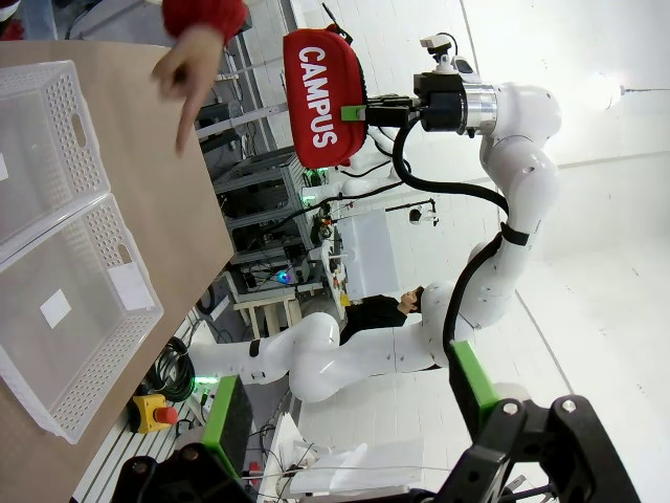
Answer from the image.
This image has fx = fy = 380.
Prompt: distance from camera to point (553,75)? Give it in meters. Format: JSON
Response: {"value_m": 3.232}

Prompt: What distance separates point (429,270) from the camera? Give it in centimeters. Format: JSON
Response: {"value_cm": 434.7}

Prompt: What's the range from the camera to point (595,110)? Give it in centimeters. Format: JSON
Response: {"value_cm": 329.2}

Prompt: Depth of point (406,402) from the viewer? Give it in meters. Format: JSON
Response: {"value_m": 2.771}

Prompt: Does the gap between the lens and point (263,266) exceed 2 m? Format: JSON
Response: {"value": true}

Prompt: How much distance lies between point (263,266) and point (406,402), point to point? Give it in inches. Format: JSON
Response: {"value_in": 60.7}

